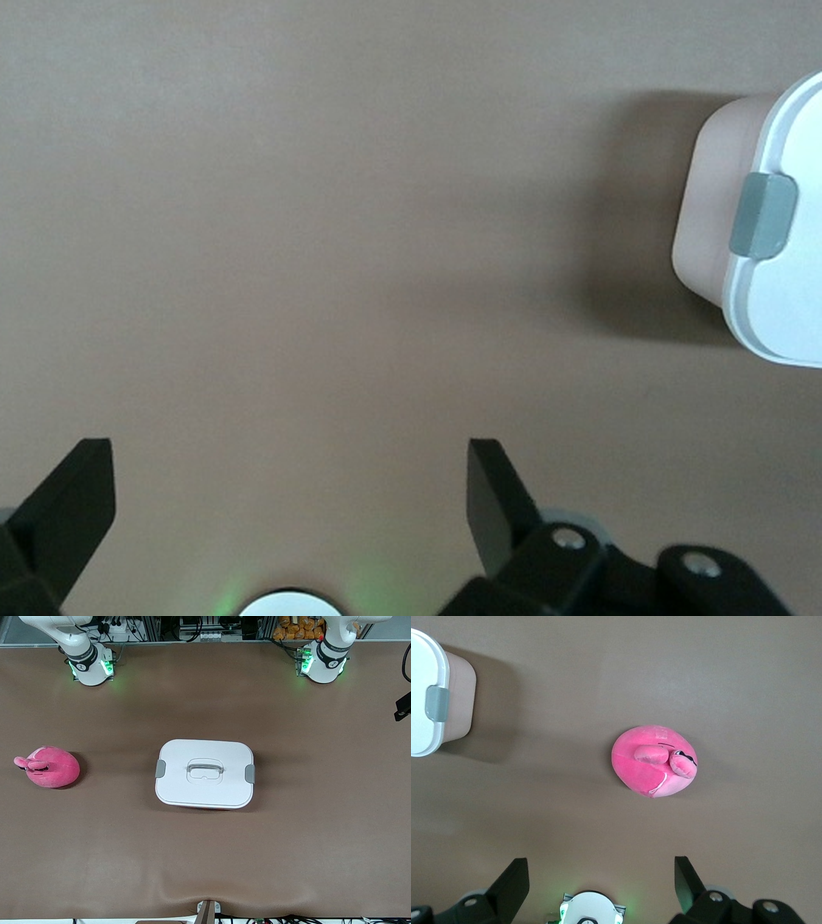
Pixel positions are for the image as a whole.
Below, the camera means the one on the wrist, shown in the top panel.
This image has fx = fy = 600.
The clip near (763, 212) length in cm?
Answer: About 7cm.
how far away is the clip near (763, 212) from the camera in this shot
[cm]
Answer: It's roughly 46cm from the lens.
